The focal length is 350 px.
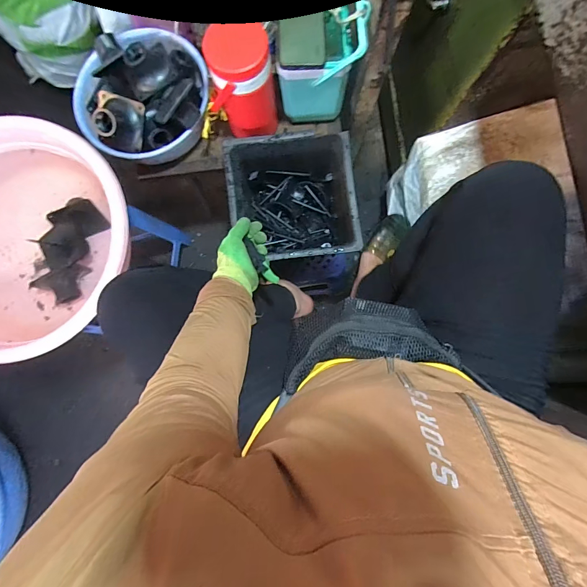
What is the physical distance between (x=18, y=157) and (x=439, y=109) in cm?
90.1

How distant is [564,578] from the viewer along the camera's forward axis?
0.127 meters

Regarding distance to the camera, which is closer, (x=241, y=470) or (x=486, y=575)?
(x=486, y=575)

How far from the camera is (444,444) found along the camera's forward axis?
0.606 feet

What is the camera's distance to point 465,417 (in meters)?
0.207

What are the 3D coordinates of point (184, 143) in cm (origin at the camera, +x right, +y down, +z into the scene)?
(-21.9, -30.3, 69.6)

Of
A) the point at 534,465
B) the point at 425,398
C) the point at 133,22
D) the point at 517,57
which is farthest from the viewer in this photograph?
the point at 133,22

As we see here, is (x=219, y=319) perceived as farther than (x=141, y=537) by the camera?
Yes

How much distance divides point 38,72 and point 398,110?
48.47 inches

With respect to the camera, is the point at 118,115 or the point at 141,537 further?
the point at 118,115

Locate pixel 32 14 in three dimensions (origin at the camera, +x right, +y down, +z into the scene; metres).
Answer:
(-0.667, -0.714, 0.885)

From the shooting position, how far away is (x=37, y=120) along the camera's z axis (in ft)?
2.090

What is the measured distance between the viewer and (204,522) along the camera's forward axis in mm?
125

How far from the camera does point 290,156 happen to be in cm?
73.0

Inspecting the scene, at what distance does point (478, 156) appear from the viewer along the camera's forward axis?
0.786m

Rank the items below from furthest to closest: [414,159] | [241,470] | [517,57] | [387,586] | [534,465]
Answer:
[414,159] → [517,57] → [534,465] → [241,470] → [387,586]

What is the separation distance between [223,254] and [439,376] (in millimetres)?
349

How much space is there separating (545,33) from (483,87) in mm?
219

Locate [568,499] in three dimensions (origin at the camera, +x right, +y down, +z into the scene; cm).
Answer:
(13.1, 9.8, 16.4)

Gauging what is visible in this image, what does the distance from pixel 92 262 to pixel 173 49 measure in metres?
0.450

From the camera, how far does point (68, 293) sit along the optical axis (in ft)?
2.230

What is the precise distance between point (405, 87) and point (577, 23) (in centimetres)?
65.1

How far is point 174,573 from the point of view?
0.361 feet
